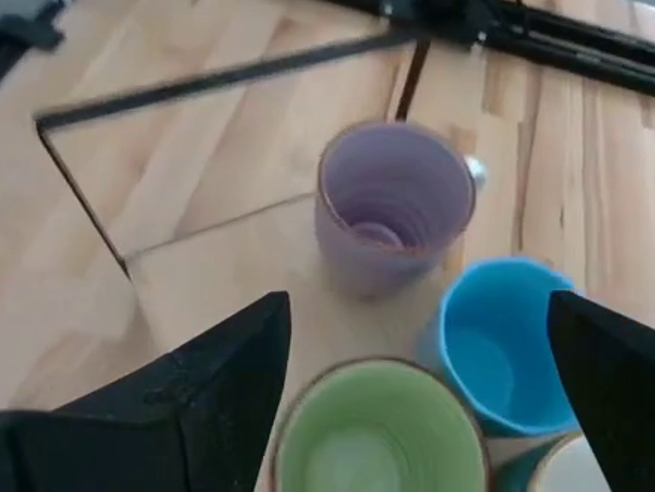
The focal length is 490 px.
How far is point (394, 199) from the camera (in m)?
0.329
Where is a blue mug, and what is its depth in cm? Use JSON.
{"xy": [483, 343], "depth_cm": 32.7}
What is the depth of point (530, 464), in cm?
19.9
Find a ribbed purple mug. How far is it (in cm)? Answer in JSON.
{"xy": [398, 184], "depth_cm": 31.8}
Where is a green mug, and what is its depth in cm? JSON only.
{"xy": [377, 432], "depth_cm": 28.4}
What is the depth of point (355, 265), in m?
0.271
